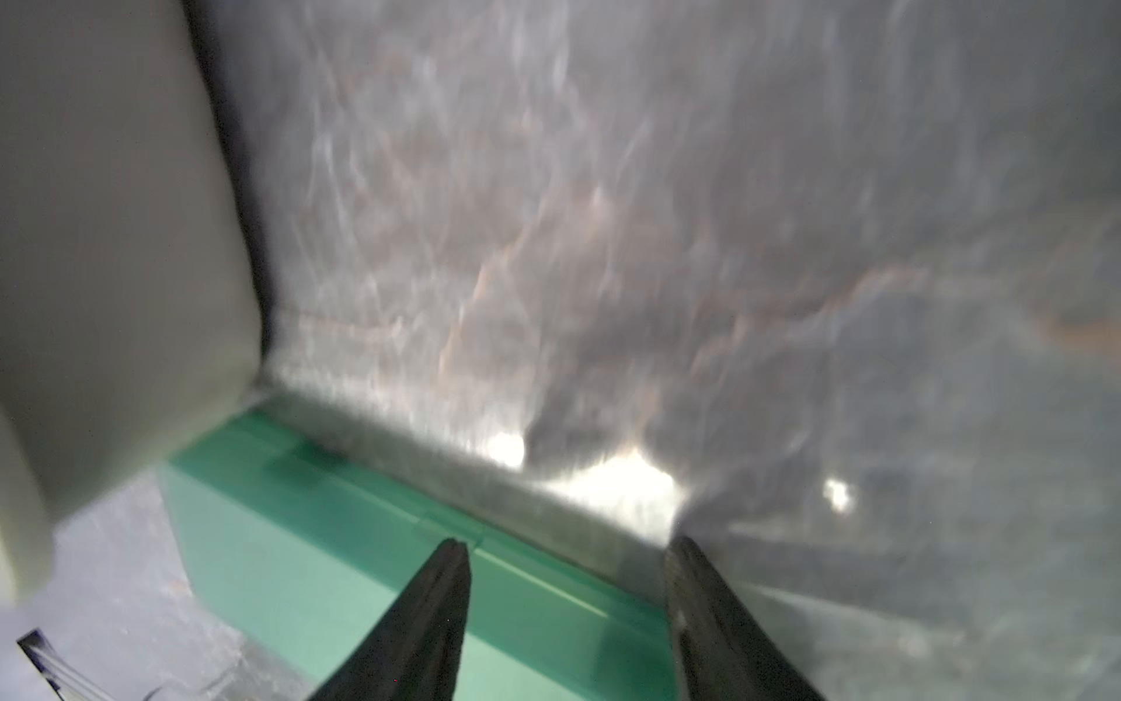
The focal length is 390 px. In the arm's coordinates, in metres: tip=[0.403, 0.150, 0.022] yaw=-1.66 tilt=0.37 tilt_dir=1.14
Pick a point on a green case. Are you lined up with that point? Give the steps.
Green case: pixel (305, 538)
Going straight down, the gripper lands at: (576, 537)
Error right in the picture ≈ -0.069 m
Error up in the picture ≈ -0.003 m
Picture right, in the arm's axes = (cos(yaw), sin(yaw)) = (cos(-1.66), sin(-1.66)) = (-0.089, -0.996)
Picture up, in the arm's axes = (-sin(yaw), cos(yaw)) = (0.996, -0.089)
Move = error right * picture right + error up * picture up = -0.069 * (-0.089, -0.996) + (-0.003) * (0.996, -0.089) = (0.003, 0.069) m
New position = tip + move = (0.403, 0.150) + (0.003, 0.069) = (0.406, 0.219) m
Length of the move = sqrt(0.003^2 + 0.069^2) = 0.069 m
Lined up (within 0.02 m)? 0.069 >= 0.02, so no
